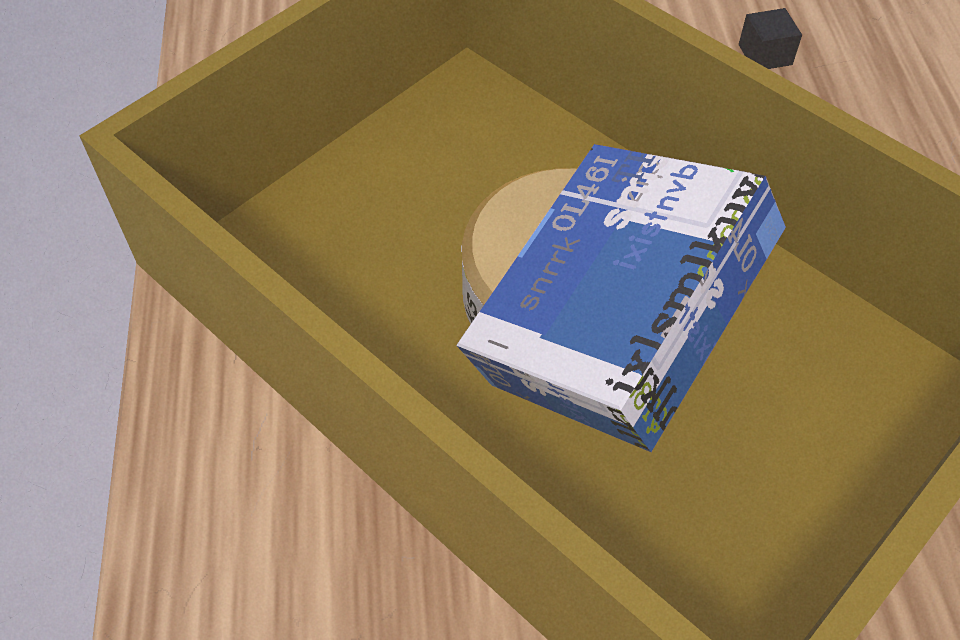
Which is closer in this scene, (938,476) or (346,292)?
(938,476)

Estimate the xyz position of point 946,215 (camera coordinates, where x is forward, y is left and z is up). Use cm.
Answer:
(35.7, -16.4, 3.7)

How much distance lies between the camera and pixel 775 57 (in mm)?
489

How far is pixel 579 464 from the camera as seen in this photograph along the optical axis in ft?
1.214

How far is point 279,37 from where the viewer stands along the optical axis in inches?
15.75

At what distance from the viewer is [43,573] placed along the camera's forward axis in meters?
1.048

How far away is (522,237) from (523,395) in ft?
0.235

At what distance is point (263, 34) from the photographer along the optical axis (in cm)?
39.7

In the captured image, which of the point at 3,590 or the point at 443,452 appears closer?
the point at 443,452

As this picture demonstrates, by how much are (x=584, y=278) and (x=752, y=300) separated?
0.377 ft

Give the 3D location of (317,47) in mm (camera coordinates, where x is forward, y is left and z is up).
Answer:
(420, 67, 113)

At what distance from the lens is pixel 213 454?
1.234 ft

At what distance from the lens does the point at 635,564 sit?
0.348m

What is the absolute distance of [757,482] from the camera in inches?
14.40

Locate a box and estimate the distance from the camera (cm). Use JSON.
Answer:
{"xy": [625, 289], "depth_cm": 31.7}

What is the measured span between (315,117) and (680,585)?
0.249 m

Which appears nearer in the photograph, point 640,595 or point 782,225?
point 640,595
